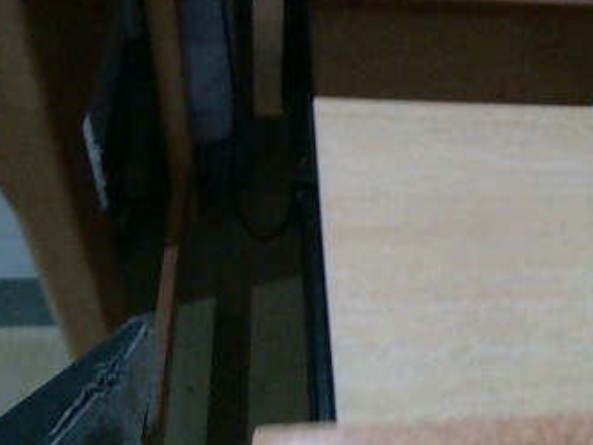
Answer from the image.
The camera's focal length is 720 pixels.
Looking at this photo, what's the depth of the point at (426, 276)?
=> Roughly 26.7 cm
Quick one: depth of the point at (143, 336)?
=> Roughly 10.0 cm
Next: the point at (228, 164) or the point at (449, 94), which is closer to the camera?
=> The point at (449, 94)
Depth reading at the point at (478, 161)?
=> Roughly 31.0 cm
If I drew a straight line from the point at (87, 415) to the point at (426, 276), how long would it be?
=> Roughly 19.7 cm
